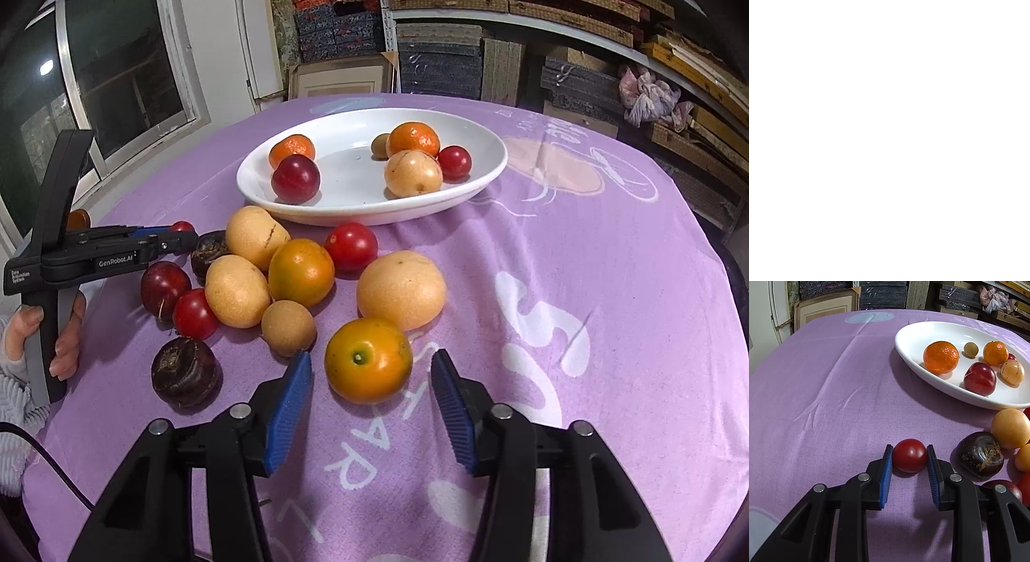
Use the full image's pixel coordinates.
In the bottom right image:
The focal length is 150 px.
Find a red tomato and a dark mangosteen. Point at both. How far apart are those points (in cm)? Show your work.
Red tomato: pixel (910, 455), depth ~ 10.8 cm
Dark mangosteen: pixel (981, 457), depth ~ 10.9 cm
Gap in the image plane ~ 5.9 cm
Depth gap = 10.9 - 10.8 = 0.1 cm
Total distance = sqrt(gap in the image plane**2 + depth gap**2) = sqrt(5.9**2 + 0.1**2) = 5.9 cm
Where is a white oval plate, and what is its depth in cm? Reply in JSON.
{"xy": [1017, 396], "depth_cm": 18.4}
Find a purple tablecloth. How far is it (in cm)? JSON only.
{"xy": [812, 391], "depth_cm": 17.3}
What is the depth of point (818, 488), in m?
0.06
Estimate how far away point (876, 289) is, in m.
0.91
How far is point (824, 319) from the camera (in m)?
0.42
